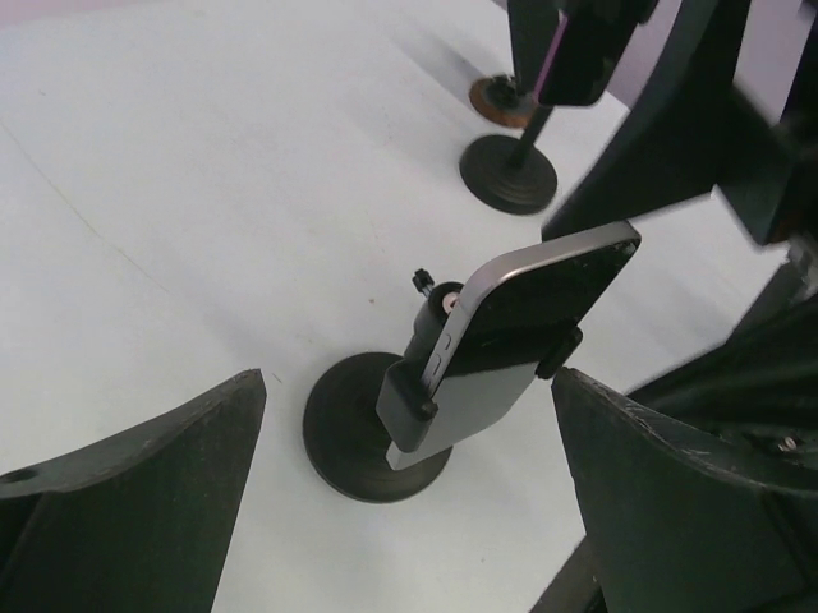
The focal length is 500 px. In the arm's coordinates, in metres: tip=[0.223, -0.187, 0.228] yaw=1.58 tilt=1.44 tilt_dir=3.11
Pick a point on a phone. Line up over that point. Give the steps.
Phone: at (529, 296)
Where the gripper would land: (330, 508)
Error right in the picture ~ 0.040 m
Error up in the picture ~ 0.027 m
Picture right, in the arm's axes = (cos(yaw), sin(yaw)) = (cos(1.58), sin(1.58)) = (-0.009, 1.000)
Picture up, in the arm's axes = (-sin(yaw), cos(yaw)) = (-1.000, -0.009)
Move = error right * picture right + error up * picture up = 0.040 * (-0.009, 1.000) + 0.027 * (-1.000, -0.009) = (-0.027, 0.040) m
New position = tip + move = (0.223, -0.187) + (-0.027, 0.040) = (0.196, -0.147) m
Distance to move = sqrt((-0.027)**2 + 0.040**2) = 0.048 m
Lined up before moving (within 0.02 m)? 0.048 >= 0.02, so no
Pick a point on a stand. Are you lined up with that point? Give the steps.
Stand: at (504, 169)
Where the gripper would land: (330, 508)
Error right in the picture ~ 0.159 m
Error up in the picture ~ 0.352 m
Picture right, in the arm's axes = (cos(yaw), sin(yaw)) = (cos(1.58), sin(1.58)) = (-0.009, 1.000)
Picture up, in the arm's axes = (-sin(yaw), cos(yaw)) = (-1.000, -0.009)
Move = error right * picture right + error up * picture up = 0.159 * (-0.009, 1.000) + 0.352 * (-1.000, -0.009) = (-0.353, 0.156) m
New position = tip + move = (0.223, -0.187) + (-0.353, 0.156) = (-0.130, -0.031) m
Distance to move = sqrt((-0.353)**2 + 0.156**2) = 0.386 m
Lined up (within 0.02 m)? 0.386 >= 0.02, so no
